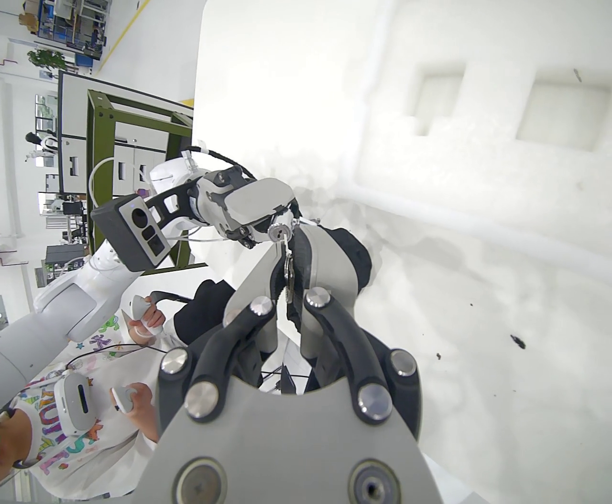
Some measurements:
**Could you estimate how far the spot at pixel (175, 15) is from the camera?
(A) 140.8 in
(B) 214.6 in
(C) 92.4 in**
C

**delta depth the key at (288, 272) vs the spot at pixel (360, 382)?
(A) 4.7 in
(B) 2.2 in**
B

**what is distance of the spot at pixel (316, 286) to the camera
(A) 3.7 in
(B) 5.8 in
(C) 2.3 in**
A

**Is distance camera to the spot at pixel (356, 164) smaller than 20 in?
(A) No
(B) Yes**
B

**Depth estimate for the spot at pixel (253, 18), please.
(A) 70.4 in
(B) 32.2 in
(C) 14.7 in
(D) 6.7 in**
C

